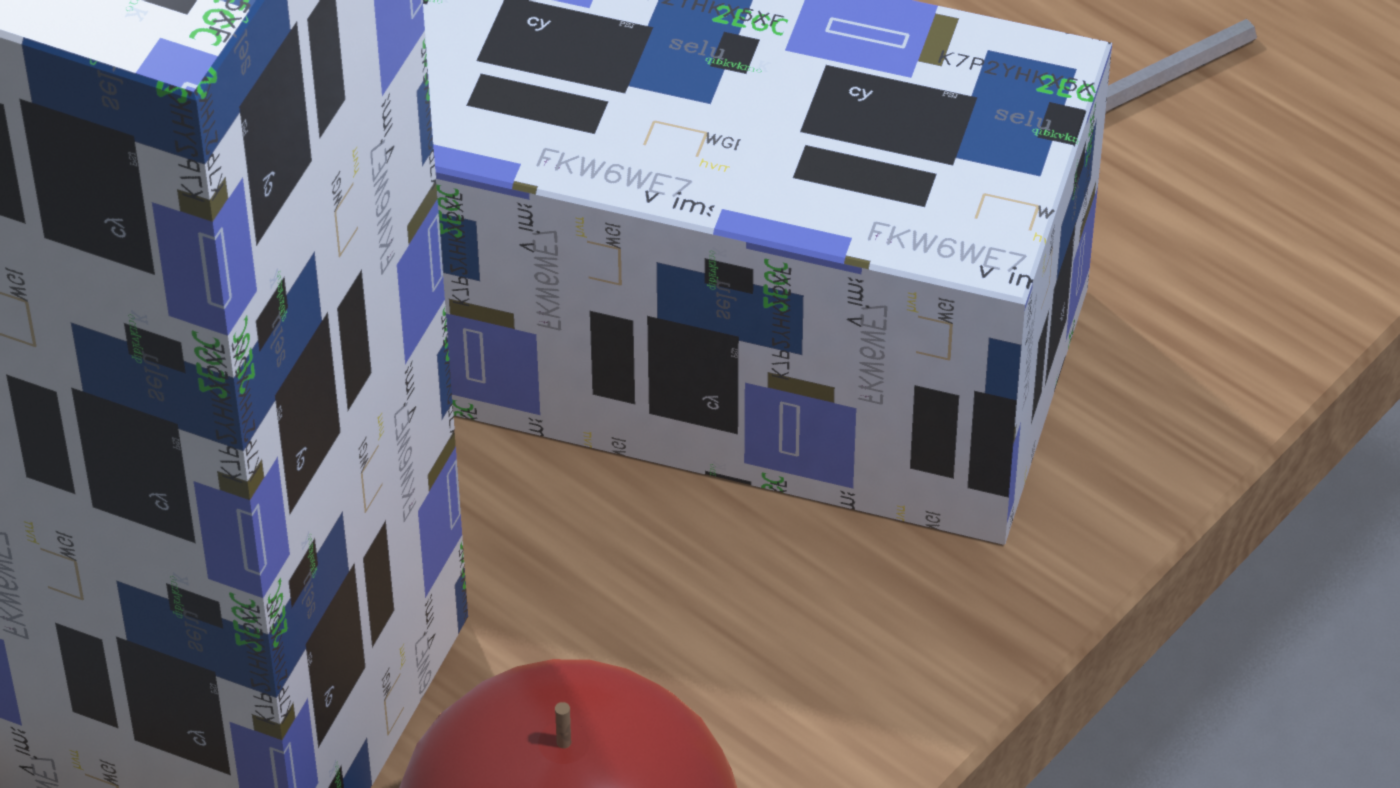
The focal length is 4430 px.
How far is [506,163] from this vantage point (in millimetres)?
817

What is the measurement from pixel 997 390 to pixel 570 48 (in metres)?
0.10

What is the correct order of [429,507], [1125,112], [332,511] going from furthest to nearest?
[1125,112], [429,507], [332,511]

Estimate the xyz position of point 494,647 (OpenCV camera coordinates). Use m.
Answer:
(-0.039, 0.048, 0.838)

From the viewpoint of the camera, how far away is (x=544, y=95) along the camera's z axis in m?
0.83

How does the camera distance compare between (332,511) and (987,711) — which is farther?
(987,711)

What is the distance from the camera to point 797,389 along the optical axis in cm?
83.4

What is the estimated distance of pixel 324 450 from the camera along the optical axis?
73.4 cm

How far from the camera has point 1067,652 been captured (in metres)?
0.84

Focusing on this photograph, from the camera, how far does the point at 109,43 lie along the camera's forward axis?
0.64m

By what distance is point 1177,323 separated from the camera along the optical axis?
2.912 feet

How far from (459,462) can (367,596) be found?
9.0 cm

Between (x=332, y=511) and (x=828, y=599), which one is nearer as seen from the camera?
(x=332, y=511)

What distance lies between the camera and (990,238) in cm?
80.5

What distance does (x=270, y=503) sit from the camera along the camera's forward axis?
71.7 centimetres

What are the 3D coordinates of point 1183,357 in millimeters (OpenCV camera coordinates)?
(96, -7, 882)

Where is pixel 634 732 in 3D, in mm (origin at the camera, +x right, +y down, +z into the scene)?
(-11, 58, 758)

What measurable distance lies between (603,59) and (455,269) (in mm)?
49

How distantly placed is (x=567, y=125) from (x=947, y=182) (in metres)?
0.07

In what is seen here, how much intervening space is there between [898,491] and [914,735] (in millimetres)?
51

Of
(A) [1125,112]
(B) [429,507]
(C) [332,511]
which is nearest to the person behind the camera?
(C) [332,511]

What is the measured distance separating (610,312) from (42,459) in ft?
0.47
